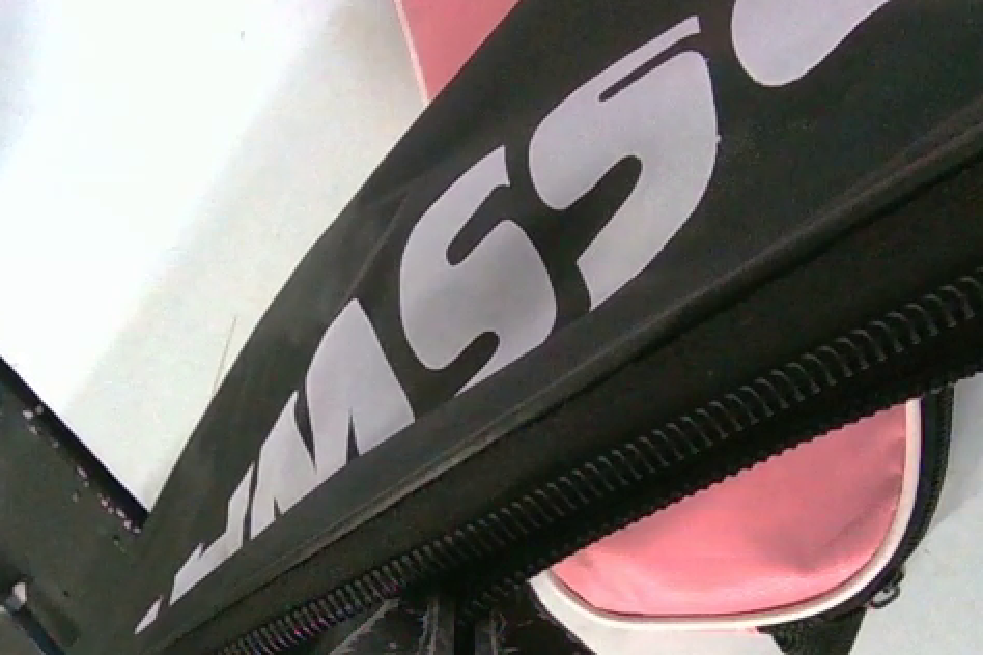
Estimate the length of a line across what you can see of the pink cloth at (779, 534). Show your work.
Real span ~ 7.6 cm
Opposite edges: (605, 611), (903, 480)
Span in the image = sqrt((903 - 605)**2 + (611 - 480)**2) = 326 px
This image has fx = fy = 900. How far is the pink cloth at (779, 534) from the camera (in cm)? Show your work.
Distance from the camera = focal length * real span / span in the image = 900 * 7.6 / 326 = 21.0 cm
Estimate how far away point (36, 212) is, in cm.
30.8
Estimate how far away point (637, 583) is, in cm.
22.0
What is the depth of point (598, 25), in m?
0.168
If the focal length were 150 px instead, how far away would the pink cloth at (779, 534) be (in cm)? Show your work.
Distance from the camera = focal length * real span / span in the image = 150 * 7.6 / 326 = 3.5 cm
